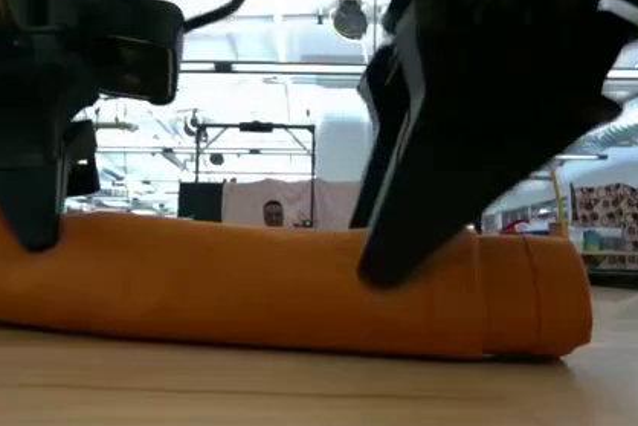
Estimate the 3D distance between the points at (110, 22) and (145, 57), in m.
0.023
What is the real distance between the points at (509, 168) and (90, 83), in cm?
22.0
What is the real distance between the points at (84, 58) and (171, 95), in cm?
4.7
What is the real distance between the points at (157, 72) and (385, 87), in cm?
12.5
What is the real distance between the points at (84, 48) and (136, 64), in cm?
2.6
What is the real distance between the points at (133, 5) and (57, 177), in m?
0.096
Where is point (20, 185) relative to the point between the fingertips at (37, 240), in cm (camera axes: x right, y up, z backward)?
-0.6, 2.2, 0.1
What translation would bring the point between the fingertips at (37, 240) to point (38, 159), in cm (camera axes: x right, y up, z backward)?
-0.1, 3.3, -0.4
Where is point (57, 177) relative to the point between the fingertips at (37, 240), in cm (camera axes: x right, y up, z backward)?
-0.2, 2.6, -2.1
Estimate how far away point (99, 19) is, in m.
0.240
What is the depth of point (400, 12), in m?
0.203
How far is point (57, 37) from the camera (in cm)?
22.2
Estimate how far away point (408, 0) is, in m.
0.201
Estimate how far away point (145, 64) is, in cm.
26.0
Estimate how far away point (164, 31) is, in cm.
24.6
